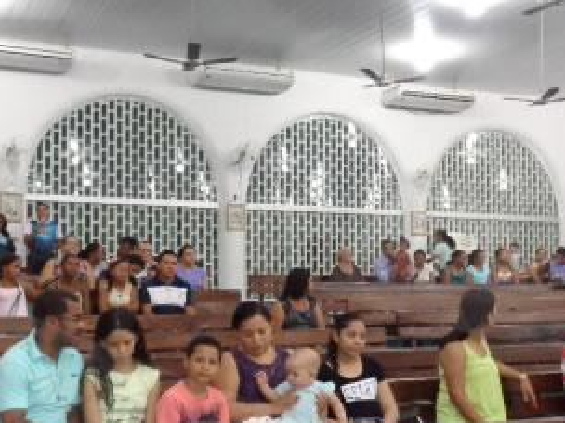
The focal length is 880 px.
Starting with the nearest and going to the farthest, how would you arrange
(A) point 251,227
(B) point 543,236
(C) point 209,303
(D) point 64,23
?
(C) point 209,303 → (D) point 64,23 → (A) point 251,227 → (B) point 543,236

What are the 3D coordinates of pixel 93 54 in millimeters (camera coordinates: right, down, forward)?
(-2091, -1738, 9696)

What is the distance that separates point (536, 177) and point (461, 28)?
4250 millimetres

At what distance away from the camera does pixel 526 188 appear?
42.0ft

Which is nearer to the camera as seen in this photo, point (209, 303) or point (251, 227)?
point (209, 303)

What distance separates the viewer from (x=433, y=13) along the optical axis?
872 cm

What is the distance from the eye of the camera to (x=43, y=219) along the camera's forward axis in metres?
8.66

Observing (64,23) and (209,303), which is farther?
(64,23)

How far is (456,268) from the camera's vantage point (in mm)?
9002

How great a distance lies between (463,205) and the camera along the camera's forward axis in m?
12.3

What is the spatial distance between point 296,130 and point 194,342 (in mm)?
8368

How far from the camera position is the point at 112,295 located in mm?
5146

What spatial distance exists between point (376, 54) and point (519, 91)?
299cm

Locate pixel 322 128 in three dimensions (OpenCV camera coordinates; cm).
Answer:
(49, -103, 1109)

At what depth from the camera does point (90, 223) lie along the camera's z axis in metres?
9.67

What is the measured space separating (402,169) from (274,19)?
3579mm

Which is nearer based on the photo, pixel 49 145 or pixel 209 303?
pixel 209 303

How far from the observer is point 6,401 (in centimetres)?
253

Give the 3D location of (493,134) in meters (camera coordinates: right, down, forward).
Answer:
(2.92, -1.07, 12.50)

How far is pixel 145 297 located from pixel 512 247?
748 centimetres

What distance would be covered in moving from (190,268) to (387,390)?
4334 mm

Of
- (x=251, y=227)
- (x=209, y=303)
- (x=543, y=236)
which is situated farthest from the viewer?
(x=543, y=236)

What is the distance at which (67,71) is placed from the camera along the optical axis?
950cm
